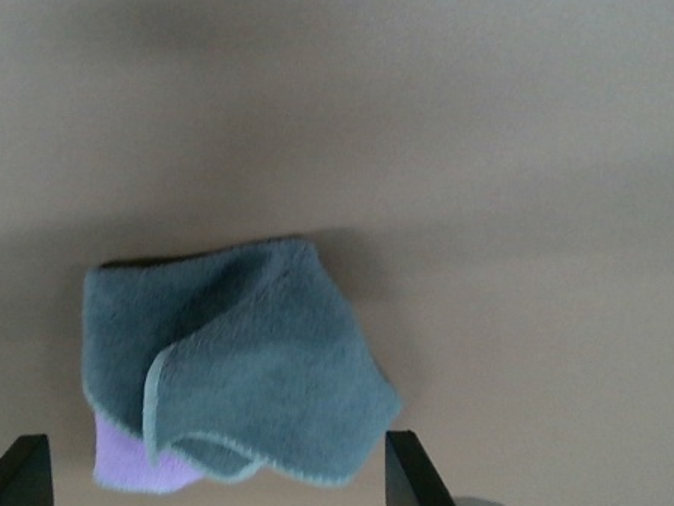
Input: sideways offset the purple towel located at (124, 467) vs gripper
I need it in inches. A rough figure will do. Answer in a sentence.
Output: In the left-right direction, the purple towel is displaced from the claw by 2 inches to the left.
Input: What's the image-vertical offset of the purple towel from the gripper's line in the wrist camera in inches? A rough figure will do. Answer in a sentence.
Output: In the wrist camera image, the vertical offset of the purple towel from the gripper's pointing line is 3 inches down.
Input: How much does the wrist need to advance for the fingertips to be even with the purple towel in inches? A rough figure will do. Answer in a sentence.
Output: Depth-wise, along the approach, the purple towel lies in front of the fingers by 5 inches.
